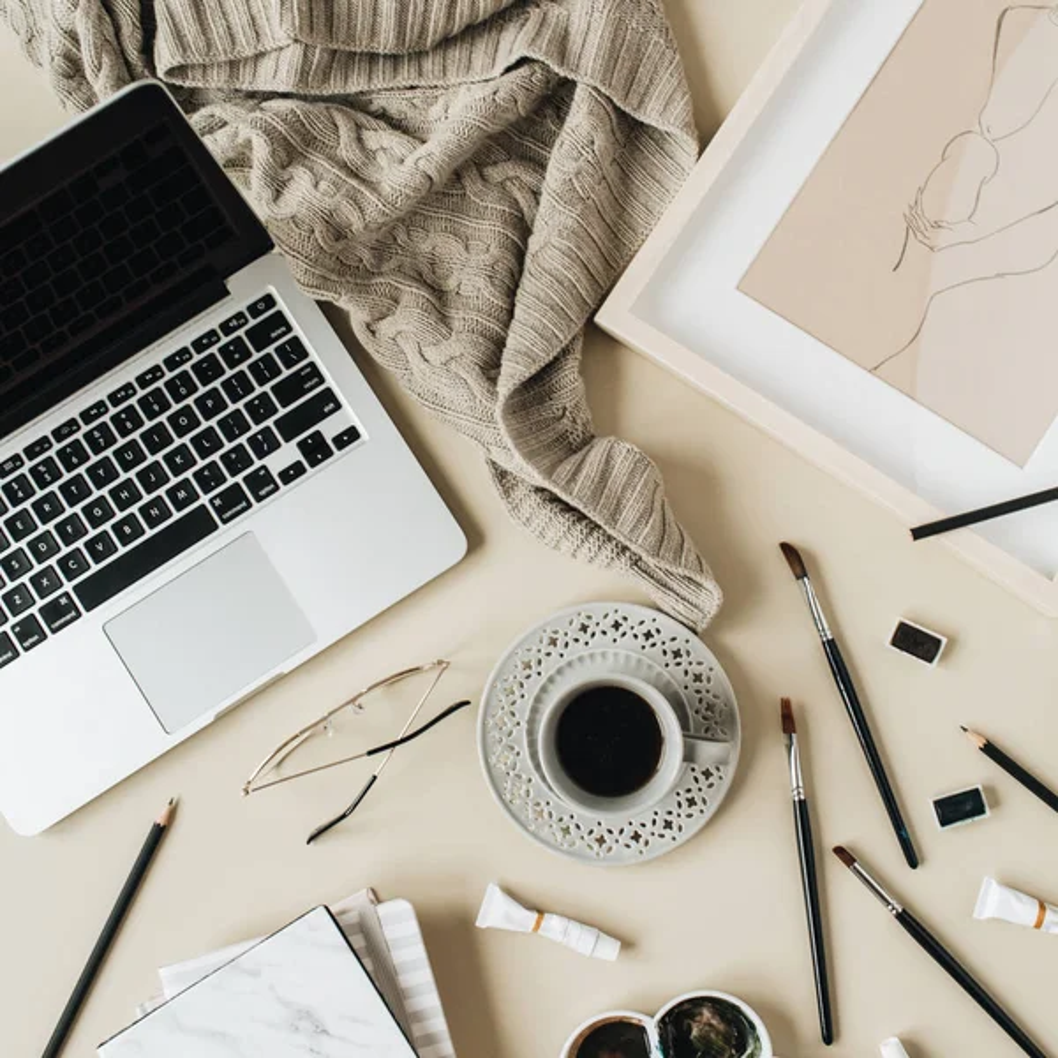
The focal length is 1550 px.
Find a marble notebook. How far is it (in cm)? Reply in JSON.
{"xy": [275, 1007], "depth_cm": 89.6}
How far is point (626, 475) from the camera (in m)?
0.909
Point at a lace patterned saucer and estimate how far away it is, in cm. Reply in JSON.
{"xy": [551, 676], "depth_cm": 91.1}
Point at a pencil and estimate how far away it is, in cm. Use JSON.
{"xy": [110, 931], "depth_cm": 93.4}
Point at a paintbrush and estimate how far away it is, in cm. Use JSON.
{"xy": [810, 871], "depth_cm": 91.0}
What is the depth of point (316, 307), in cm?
94.4
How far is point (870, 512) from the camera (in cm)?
93.4
